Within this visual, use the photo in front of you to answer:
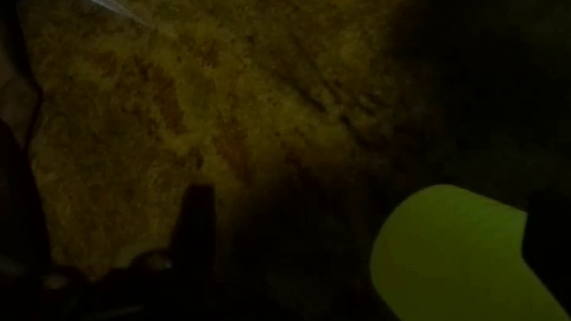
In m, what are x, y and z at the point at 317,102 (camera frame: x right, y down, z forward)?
(0.019, -0.036, 0.359)

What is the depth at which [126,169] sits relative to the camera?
17.57 inches

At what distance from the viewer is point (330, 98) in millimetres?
354

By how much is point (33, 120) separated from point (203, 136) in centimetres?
24.3

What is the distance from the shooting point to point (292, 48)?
390mm

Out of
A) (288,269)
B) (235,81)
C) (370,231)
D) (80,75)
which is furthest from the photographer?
(80,75)

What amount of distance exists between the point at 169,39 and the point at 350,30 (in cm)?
18.0

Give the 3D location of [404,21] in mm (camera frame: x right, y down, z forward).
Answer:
(70, -82, 344)

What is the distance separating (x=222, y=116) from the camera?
40.5 cm

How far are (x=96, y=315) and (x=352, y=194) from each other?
0.223 m

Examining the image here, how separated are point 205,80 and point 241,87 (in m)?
0.041

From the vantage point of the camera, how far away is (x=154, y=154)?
0.433 meters

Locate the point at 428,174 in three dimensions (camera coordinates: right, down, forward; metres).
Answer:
(0.072, 0.007, 0.297)

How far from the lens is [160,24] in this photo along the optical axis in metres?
0.495

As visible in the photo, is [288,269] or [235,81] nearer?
[288,269]

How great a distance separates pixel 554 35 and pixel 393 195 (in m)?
0.110

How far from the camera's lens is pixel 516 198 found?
0.269 metres

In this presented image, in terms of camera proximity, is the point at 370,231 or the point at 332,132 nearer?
the point at 370,231

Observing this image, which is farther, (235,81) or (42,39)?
(42,39)

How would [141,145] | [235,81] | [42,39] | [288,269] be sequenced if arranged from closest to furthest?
[288,269], [235,81], [141,145], [42,39]

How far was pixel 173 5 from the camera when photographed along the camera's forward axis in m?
0.495

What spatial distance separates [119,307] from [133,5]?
1.550 ft

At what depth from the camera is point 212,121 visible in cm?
40.9
